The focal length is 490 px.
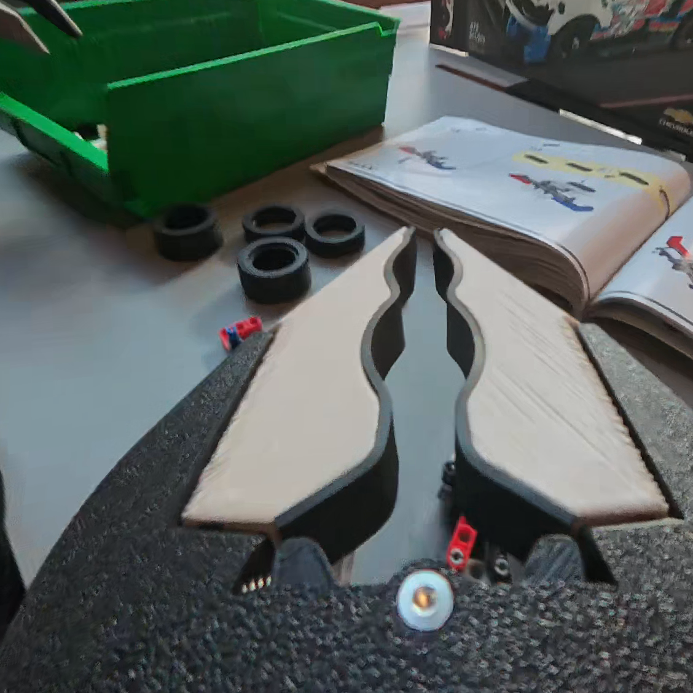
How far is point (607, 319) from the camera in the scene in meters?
0.29

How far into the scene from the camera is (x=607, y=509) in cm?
6.3

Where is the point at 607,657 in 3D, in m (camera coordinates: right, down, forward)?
(0.026, 0.029, 0.048)

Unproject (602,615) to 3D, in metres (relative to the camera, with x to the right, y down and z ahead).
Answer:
(0.027, 0.027, 0.051)

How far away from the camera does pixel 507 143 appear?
1.419ft

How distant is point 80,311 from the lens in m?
0.32

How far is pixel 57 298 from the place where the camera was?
13.11 inches

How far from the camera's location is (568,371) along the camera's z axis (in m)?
0.08

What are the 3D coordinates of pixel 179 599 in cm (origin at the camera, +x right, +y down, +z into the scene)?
(-1.7, 2.7, 6.3)

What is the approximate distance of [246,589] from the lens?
64 millimetres

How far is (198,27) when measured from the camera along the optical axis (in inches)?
20.17

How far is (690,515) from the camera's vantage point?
0.199 feet
